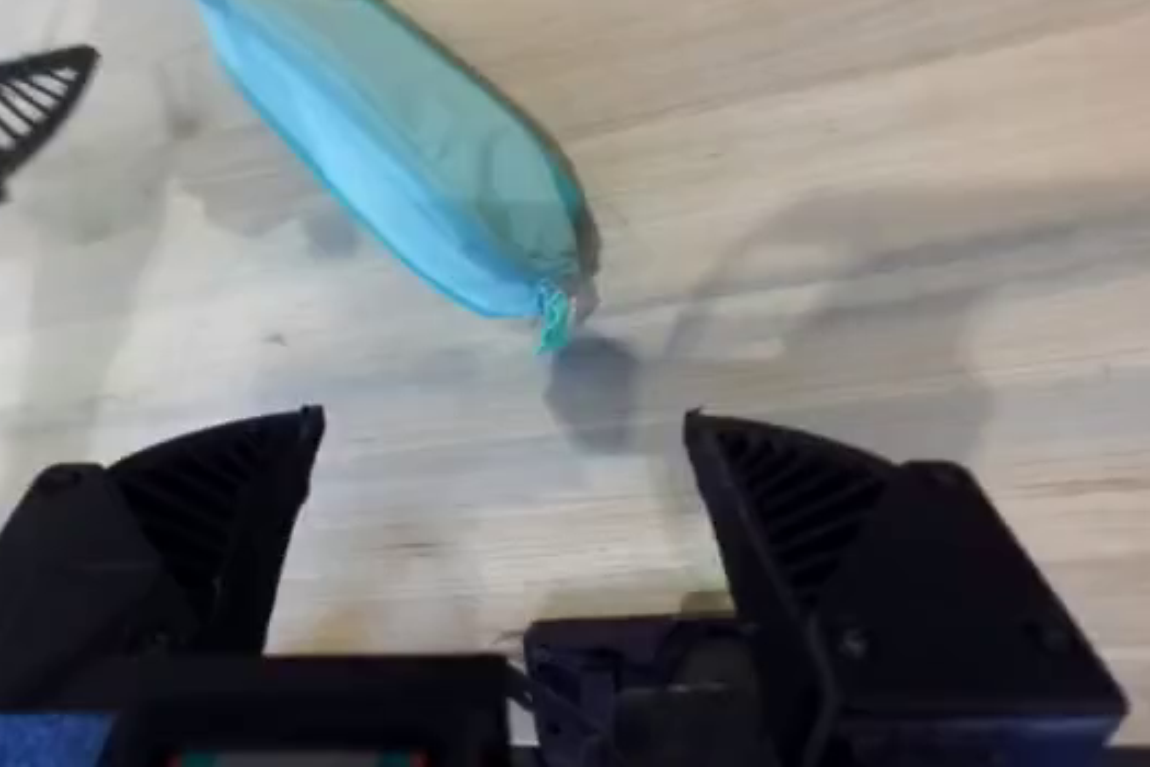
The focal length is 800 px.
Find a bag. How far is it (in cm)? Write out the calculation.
Pixel: (432, 161)
Endpoints: (339, 198), (460, 68)
Apparent span = sqrt((460 - 339)**2 + (198 - 68)**2) = 178 px
Physical span ~ 8.2 cm
Distance = focal length * physical span / apparent span = 800 * 8.2 / 178 = 36.9 cm
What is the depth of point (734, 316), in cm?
38.3
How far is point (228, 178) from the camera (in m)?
0.448
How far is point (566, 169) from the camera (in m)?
0.398
